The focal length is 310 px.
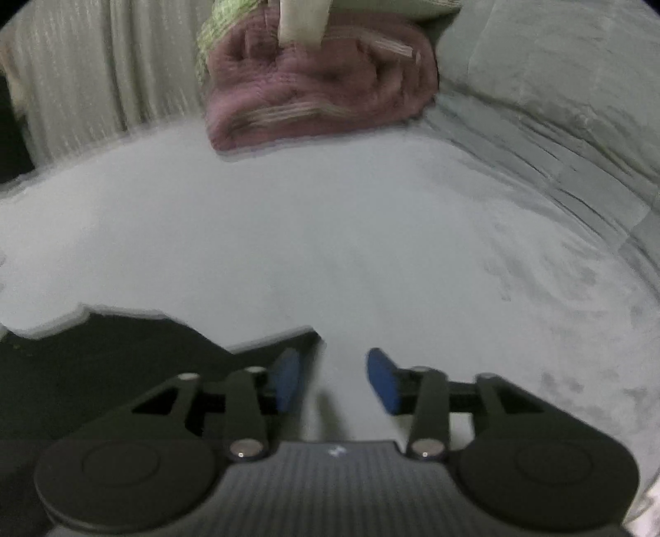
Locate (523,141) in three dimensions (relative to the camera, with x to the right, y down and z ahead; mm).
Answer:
(314, -241, 407)

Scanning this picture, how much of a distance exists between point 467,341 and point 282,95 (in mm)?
583

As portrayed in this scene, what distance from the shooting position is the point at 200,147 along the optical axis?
567 millimetres

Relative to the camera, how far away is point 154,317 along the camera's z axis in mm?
204

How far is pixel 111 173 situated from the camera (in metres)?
0.554

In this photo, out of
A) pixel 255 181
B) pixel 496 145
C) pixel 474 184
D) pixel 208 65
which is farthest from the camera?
pixel 208 65

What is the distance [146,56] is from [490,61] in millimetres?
2214

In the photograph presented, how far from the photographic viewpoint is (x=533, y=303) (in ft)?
0.624

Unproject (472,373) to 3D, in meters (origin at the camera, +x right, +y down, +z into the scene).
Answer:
(0.077, 0.051, 0.158)

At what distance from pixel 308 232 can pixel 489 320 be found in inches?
6.73

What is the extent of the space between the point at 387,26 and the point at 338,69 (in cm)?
16.4

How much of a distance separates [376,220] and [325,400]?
0.594 ft

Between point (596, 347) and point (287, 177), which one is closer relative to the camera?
point (596, 347)

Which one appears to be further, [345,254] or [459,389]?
[345,254]

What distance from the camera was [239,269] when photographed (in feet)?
0.789

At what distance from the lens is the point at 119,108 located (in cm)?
151.8

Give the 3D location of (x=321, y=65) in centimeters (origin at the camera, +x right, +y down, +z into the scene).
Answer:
(-3.4, -45.7, 52.0)

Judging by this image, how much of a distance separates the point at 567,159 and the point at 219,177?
0.528m

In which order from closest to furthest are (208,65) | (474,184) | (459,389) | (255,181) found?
(459,389) < (474,184) < (255,181) < (208,65)

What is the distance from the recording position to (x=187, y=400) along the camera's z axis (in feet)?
0.244

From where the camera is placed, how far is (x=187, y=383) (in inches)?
3.34

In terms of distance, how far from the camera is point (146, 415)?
0.199 ft

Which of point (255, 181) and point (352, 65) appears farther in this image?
point (352, 65)
